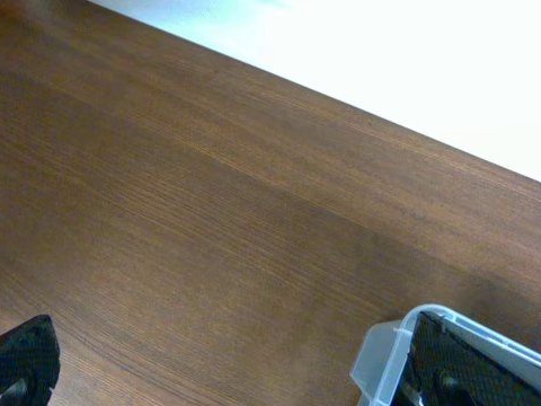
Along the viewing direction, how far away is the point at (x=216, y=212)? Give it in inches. 17.7 inches
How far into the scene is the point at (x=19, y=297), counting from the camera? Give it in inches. 15.9 inches
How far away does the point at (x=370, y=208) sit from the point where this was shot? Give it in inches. 18.3 inches
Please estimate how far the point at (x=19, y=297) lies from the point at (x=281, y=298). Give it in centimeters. 30.8 centimeters
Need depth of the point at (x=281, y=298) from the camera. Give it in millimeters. 429 millimeters
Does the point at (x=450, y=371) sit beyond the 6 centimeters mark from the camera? yep
